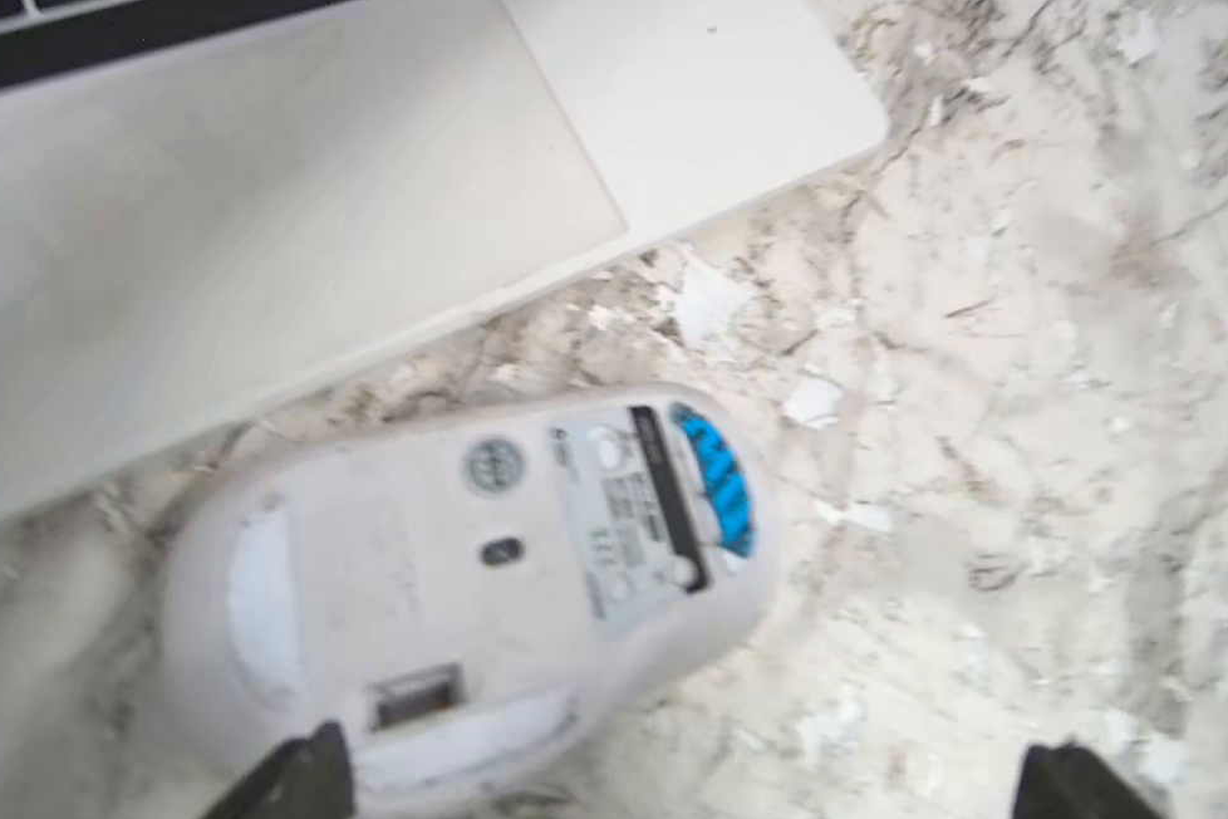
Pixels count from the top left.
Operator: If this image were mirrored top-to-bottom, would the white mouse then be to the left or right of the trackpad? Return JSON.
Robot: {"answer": "right"}
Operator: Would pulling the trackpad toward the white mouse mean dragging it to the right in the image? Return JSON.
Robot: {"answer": "yes"}
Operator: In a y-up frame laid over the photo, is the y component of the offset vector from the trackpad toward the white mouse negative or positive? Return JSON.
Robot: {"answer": "negative"}
